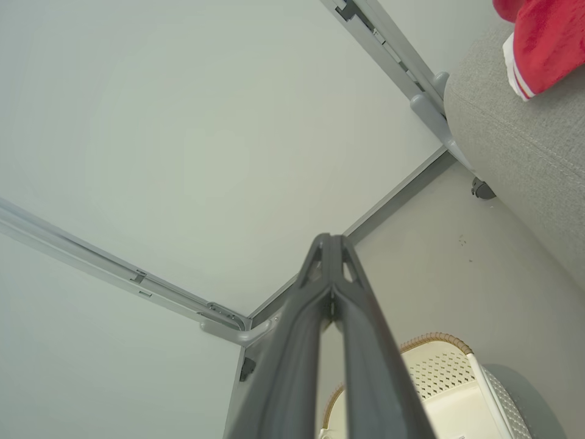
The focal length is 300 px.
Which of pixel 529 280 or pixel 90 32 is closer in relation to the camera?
pixel 529 280

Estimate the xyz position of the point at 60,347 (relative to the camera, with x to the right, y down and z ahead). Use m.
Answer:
(-0.556, 0.307, 0.744)

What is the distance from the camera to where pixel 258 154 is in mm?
803

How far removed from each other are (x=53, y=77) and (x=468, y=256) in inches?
40.20

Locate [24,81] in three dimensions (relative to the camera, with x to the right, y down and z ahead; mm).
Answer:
(-626, -323, 723)

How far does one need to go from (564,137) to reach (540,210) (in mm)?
71

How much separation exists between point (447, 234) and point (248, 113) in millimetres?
567

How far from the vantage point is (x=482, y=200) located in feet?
2.123

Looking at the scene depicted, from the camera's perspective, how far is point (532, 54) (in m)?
0.216

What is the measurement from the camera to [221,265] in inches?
40.54

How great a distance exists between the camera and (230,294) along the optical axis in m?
1.105

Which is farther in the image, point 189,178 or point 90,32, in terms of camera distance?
point 189,178

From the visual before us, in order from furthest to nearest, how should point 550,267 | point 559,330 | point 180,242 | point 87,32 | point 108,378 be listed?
1. point 180,242
2. point 108,378
3. point 87,32
4. point 550,267
5. point 559,330

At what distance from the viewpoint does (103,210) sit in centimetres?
92.0

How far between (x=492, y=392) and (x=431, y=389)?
0.659 feet

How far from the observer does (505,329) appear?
47.1 centimetres

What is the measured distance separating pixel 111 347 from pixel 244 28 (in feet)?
2.799

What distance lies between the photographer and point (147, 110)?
0.752m

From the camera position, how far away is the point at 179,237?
969mm

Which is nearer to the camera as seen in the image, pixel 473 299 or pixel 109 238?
pixel 473 299

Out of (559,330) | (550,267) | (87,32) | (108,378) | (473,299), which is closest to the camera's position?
(559,330)

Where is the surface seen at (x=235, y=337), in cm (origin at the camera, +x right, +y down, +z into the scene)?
(-19.6, 40.7, 104.5)

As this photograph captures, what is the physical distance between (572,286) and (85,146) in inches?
43.07
